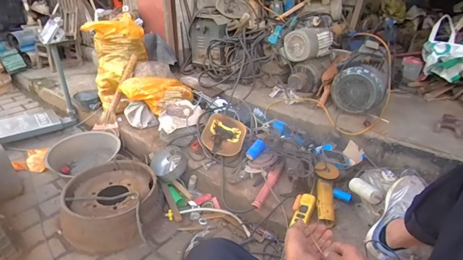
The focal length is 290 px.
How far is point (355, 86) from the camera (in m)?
1.349
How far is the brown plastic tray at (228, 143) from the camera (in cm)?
143.3
